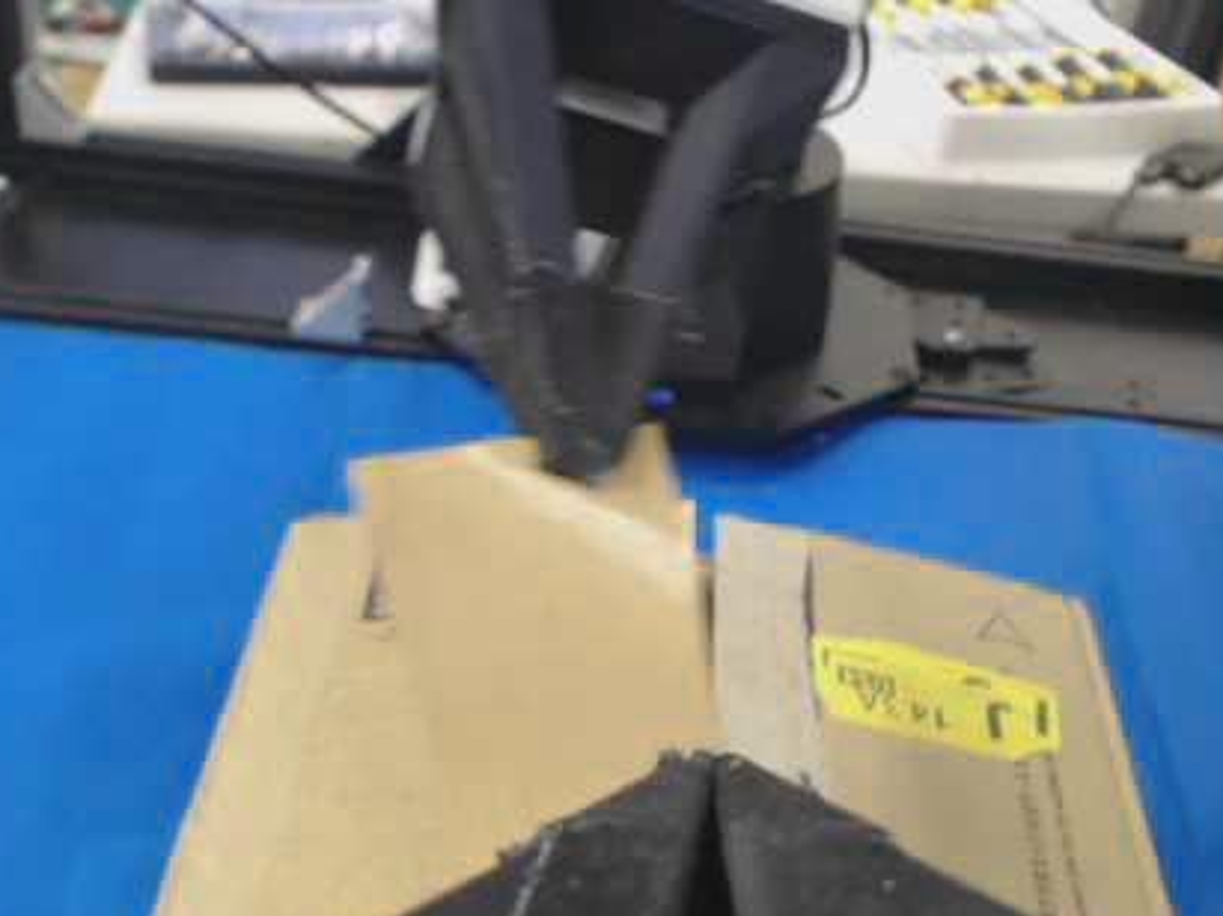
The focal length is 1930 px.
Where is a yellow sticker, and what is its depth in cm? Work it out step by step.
Pixel: (885, 685)
Opposite edges: (812, 667), (1057, 729)
Span in the image = sqrt((1057 - 812)^2 + (729 - 667)^2) = 253 px
Actual span: about 6.0 cm
Depth = focal length * actual span / span in the image = 1930 * 6.0 / 253 = 45.8 cm
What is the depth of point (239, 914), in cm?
36.8
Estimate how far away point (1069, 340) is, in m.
0.88
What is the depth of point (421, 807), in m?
0.40
